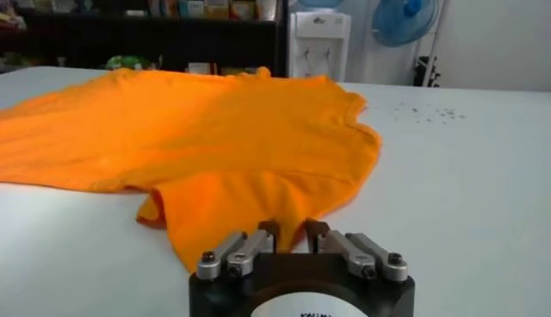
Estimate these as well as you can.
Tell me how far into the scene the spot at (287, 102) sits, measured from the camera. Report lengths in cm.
The camera is 47 cm from the spot at (287, 102).
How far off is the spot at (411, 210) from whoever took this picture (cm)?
Estimated at 25 cm.
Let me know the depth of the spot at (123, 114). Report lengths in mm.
The spot at (123, 114) sits about 427 mm away.
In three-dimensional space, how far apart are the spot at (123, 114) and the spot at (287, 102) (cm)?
Approximately 26 cm.
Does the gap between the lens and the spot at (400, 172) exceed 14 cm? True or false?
True.
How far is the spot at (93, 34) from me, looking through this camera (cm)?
The depth is 190 cm.
